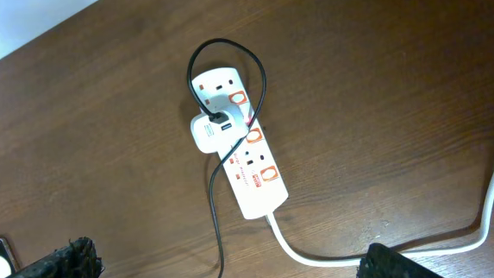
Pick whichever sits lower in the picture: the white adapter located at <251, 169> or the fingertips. the fingertips
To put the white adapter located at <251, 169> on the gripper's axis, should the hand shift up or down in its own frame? down
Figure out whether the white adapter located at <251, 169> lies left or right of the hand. right
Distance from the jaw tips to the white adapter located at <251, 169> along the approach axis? 256 mm
